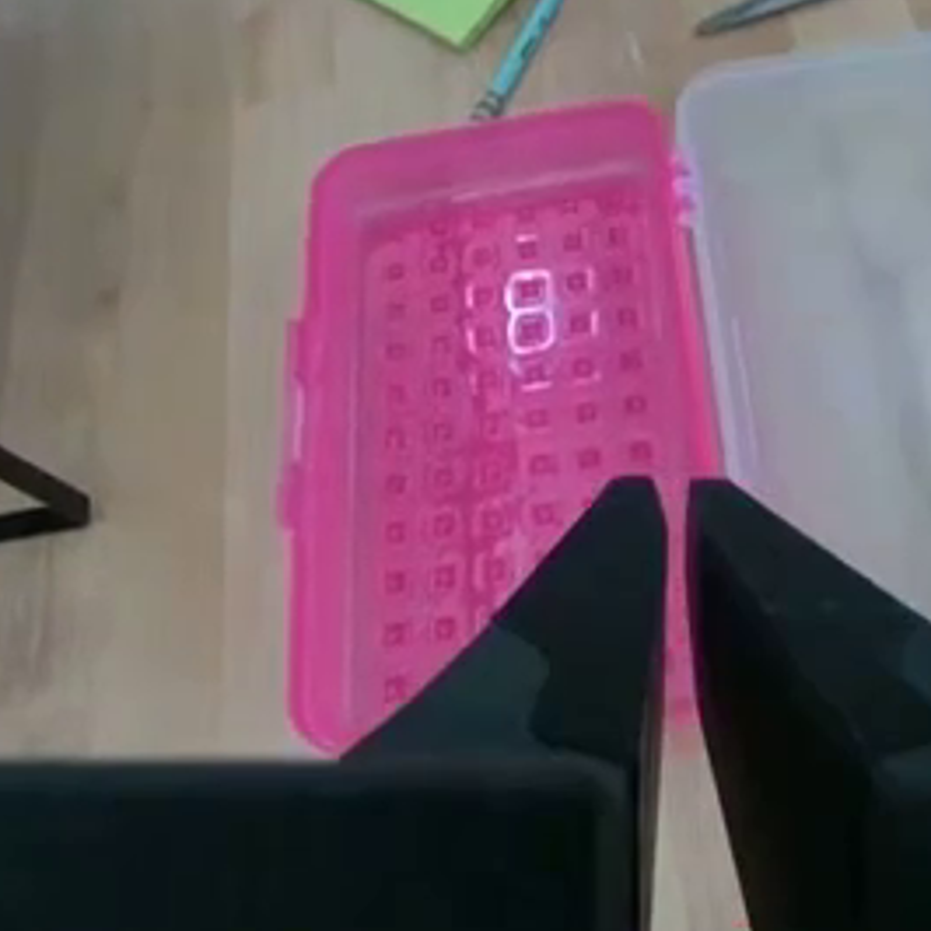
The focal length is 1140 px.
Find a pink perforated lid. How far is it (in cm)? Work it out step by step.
Location: (488, 407)
Endpoints: (284, 444), (709, 403)
Size in the image = √((709 - 284)² + (444 - 403)²) = 427 px
Actual size ≈ 14.0 cm
Distance = focal length · actual size / size in the image = 1140 · 14.0 / 427 = 37.4 cm
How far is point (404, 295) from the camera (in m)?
0.420
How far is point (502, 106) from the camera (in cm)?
45.7
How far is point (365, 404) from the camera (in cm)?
40.3
